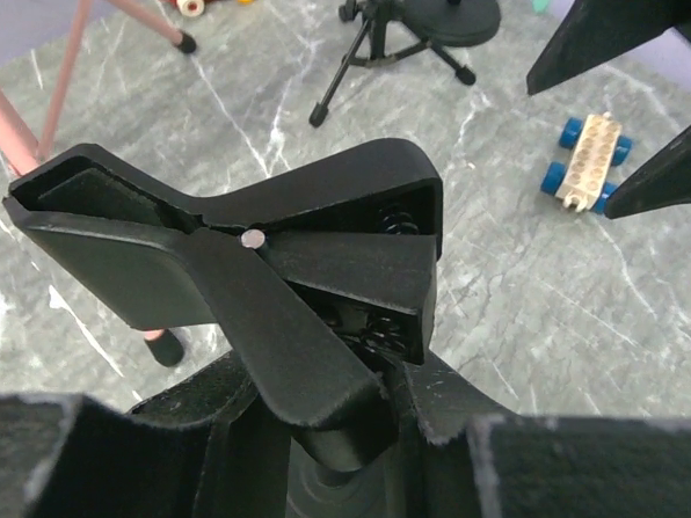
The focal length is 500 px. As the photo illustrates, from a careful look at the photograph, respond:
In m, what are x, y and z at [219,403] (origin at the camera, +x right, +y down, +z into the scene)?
(-0.019, 0.022, 0.077)

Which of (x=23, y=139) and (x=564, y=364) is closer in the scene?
(x=23, y=139)

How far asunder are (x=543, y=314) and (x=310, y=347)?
34.5 cm

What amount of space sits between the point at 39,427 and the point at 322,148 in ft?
1.485

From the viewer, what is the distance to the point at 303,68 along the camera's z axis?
528 millimetres

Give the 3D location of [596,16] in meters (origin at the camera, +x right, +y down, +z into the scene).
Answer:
(0.123, -0.119, 0.238)

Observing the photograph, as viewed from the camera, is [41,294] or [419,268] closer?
[419,268]

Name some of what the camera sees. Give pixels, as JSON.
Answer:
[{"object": "black spring clip", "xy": [256, 247]}]

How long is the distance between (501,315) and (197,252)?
32.9 cm

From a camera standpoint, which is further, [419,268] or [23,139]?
[23,139]

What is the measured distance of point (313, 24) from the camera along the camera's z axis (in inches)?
22.29

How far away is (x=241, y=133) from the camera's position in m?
0.480

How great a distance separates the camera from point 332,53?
541 mm

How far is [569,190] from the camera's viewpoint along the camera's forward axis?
0.423 meters

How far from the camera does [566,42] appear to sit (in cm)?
24.6

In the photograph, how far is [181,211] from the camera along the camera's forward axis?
4.26 inches

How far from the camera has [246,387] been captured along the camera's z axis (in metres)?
0.085

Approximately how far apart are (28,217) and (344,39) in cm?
51.5
